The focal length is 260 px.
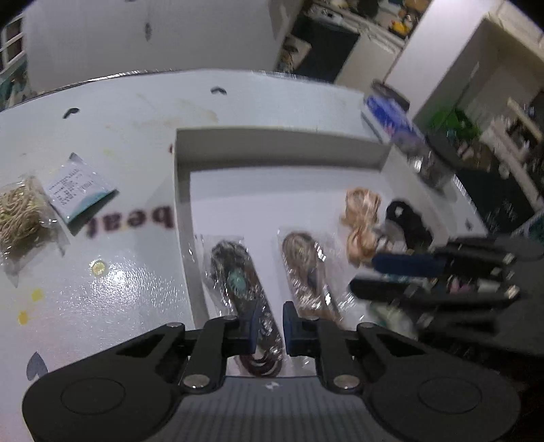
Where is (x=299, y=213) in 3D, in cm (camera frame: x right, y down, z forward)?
(3.1, -3.6, 27.7)

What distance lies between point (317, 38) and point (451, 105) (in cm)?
103.0

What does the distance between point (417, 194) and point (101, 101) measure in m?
0.513

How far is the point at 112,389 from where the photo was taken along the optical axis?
0.045m

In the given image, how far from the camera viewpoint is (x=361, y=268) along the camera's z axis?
0.265 metres

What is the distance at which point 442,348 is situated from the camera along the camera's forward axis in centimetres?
9.2

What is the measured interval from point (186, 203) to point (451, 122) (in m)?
1.822

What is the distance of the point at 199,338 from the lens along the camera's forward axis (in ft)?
0.264

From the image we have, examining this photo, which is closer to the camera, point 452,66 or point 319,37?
point 319,37

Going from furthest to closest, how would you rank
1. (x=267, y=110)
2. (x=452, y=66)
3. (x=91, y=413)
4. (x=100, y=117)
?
(x=452, y=66) > (x=267, y=110) > (x=100, y=117) > (x=91, y=413)

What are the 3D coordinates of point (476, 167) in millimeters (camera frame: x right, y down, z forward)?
(1259, -485, 1115)

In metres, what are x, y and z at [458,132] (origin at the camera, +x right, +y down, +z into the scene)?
(1.285, -0.777, 1.252)

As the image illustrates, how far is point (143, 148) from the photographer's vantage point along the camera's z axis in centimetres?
26.8

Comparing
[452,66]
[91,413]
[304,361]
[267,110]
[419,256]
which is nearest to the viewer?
[91,413]

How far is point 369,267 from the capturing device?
0.874 ft

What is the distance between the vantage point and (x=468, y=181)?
119.7 cm

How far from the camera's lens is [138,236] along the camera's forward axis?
21.6 cm

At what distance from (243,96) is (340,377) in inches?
17.29

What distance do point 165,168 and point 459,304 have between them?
293 millimetres

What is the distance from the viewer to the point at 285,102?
1.320 ft

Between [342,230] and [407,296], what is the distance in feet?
0.537

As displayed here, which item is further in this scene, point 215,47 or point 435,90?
point 435,90

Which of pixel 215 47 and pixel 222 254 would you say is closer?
pixel 222 254
